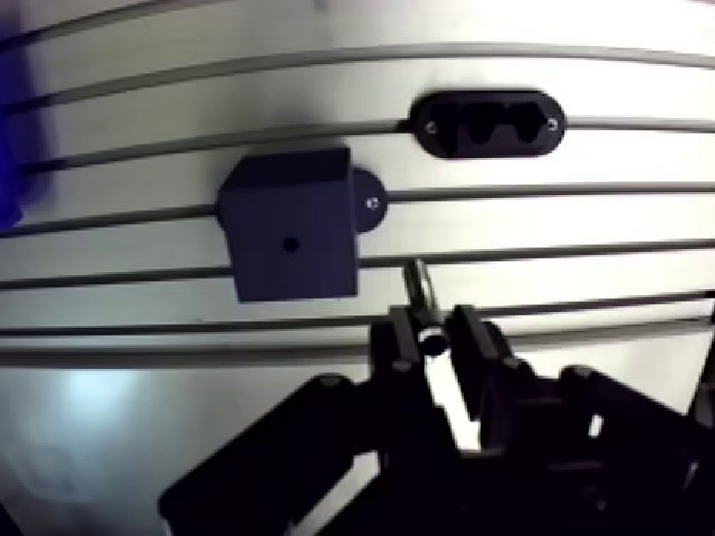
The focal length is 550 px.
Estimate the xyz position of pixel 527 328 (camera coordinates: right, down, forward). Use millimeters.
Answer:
(138, 49, 430)

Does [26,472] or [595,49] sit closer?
[595,49]

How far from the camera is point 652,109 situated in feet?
1.126

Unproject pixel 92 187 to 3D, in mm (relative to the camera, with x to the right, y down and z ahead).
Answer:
(-197, -61, 371)

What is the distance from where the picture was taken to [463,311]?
0.561 ft

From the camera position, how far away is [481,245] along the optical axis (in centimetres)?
39.4

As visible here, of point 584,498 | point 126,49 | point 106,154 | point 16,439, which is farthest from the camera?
point 16,439

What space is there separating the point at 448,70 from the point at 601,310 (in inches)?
9.19

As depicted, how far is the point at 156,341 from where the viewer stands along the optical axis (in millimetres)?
436

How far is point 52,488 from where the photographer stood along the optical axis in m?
0.520

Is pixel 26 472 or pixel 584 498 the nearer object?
pixel 584 498

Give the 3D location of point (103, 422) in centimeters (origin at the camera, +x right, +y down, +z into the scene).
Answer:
(-24.1, 14.8, 46.7)

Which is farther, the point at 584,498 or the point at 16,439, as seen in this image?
the point at 16,439

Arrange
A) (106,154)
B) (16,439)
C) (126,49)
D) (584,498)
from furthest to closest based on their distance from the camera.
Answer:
1. (16,439)
2. (106,154)
3. (126,49)
4. (584,498)

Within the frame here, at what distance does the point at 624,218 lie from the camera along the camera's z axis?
38.3 cm

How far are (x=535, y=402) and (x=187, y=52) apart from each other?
31.4 centimetres

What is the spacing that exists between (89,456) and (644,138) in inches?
22.88

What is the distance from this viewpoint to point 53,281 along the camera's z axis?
416 mm

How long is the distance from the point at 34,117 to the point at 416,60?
0.911ft

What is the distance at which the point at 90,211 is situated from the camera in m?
0.380

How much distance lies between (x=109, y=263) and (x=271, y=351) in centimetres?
15.0

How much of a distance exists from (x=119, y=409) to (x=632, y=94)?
0.500 meters

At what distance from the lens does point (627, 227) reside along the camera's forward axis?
1.267ft
